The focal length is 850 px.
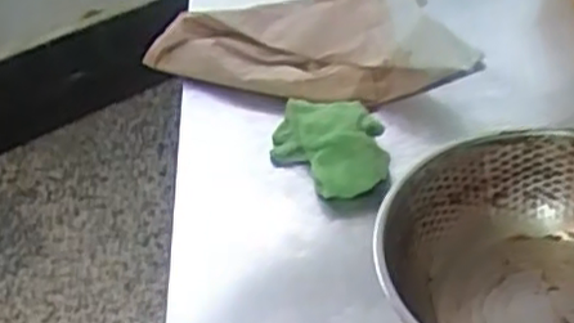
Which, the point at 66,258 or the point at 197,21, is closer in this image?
the point at 197,21

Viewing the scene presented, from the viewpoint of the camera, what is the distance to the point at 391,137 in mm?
831

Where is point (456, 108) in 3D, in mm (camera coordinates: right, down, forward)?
(183, -57, 911)

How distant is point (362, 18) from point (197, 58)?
19.2 cm

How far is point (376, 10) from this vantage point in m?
0.91

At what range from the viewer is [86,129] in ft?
8.03

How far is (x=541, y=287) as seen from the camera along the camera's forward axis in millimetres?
668

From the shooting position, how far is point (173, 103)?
8.212ft

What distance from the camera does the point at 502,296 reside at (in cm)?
67.0

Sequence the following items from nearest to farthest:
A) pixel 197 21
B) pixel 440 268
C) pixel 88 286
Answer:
1. pixel 440 268
2. pixel 197 21
3. pixel 88 286

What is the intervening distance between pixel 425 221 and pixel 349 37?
282 mm

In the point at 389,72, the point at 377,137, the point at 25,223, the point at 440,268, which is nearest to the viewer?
the point at 440,268

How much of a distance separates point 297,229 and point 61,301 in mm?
1280

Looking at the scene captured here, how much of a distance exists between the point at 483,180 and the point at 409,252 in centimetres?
9.1

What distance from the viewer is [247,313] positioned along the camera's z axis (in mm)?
702

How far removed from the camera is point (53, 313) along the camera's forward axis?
186.1 cm

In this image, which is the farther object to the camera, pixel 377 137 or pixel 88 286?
pixel 88 286

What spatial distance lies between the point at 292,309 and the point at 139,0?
1.88 m

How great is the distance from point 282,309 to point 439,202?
15.6cm

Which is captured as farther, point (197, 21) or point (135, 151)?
point (135, 151)

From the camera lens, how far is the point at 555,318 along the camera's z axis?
645 millimetres

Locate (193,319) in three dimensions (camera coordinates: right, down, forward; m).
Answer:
(-0.077, 0.131, 0.708)

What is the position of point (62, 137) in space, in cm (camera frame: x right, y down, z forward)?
(-62.6, -6.9, 239.1)
